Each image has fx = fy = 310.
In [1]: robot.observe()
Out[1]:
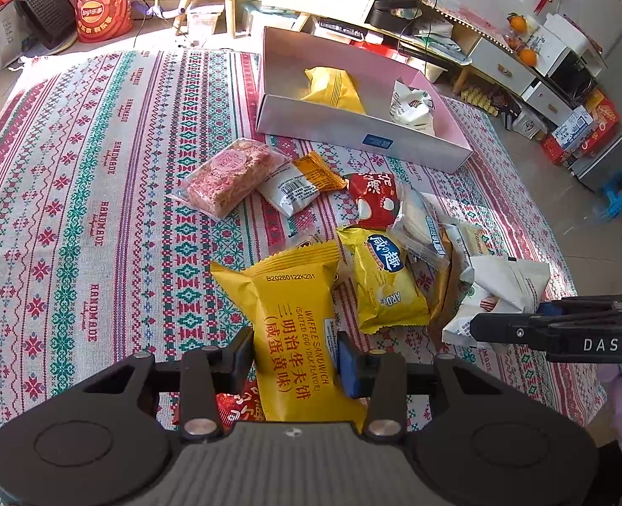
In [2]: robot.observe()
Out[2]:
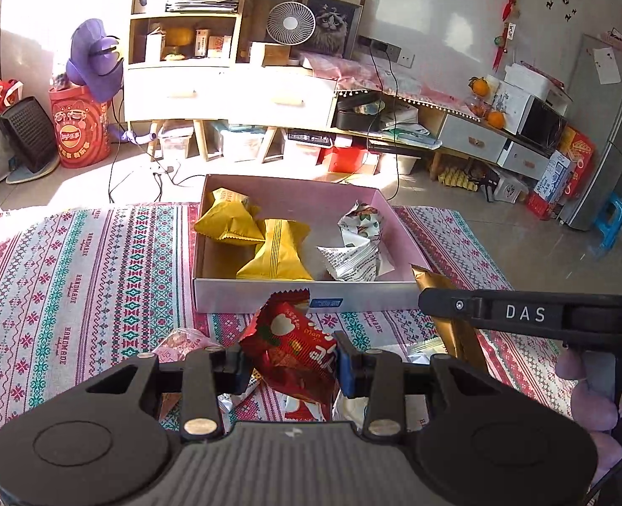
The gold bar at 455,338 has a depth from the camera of 169 mm.
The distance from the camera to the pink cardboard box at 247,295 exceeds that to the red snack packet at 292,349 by 151 mm.
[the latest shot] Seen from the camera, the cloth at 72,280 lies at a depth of 258 mm.
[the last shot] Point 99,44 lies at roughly 717 mm from the camera.
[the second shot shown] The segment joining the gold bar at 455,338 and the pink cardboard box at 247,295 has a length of 176 mm.
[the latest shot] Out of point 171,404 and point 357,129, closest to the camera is point 171,404.
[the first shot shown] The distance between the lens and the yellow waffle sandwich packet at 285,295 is 135 mm.
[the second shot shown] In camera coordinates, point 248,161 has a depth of 1205 mm.
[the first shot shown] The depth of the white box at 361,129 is 288 mm.
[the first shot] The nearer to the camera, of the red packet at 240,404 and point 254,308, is point 254,308.
